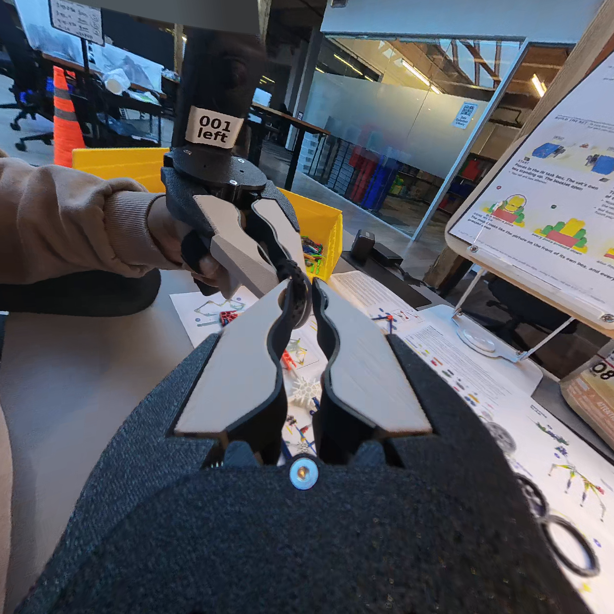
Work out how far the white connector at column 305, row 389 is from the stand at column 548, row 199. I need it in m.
0.479
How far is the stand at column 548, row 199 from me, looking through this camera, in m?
0.408
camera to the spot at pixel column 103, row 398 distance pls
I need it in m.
0.228
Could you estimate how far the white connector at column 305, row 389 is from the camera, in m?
0.289
